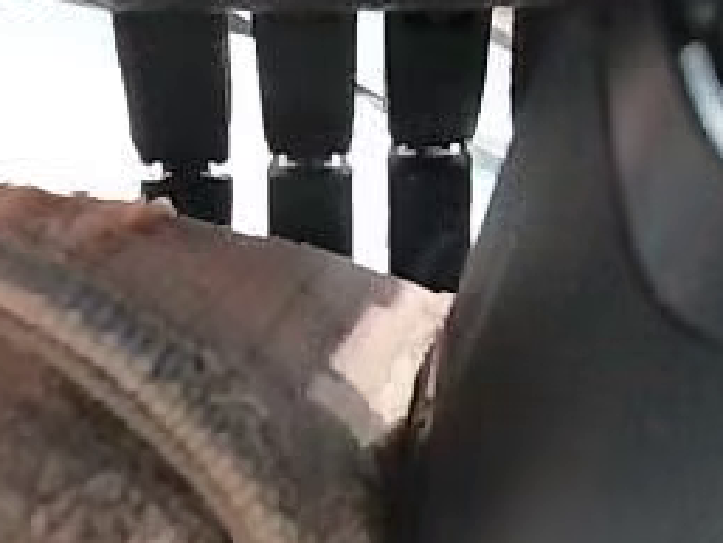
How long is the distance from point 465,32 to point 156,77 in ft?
0.149

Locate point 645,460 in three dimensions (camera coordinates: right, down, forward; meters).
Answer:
(0.020, 0.014, 0.063)

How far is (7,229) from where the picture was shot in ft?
0.264

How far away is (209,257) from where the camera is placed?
0.285 feet

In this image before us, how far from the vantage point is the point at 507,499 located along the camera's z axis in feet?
0.240

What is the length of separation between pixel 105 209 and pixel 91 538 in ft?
0.103

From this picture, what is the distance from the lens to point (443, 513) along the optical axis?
80 mm

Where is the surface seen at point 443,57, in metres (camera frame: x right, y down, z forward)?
(0.013, -0.033, 0.130)

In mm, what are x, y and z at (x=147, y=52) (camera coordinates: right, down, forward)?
(-29, -30, 115)

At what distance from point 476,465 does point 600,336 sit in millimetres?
21

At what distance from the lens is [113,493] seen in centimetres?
8.1

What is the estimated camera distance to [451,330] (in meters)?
0.077

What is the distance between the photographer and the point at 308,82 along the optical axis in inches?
4.94

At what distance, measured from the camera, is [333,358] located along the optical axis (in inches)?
3.52

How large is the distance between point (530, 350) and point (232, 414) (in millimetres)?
30

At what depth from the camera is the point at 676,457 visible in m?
0.062
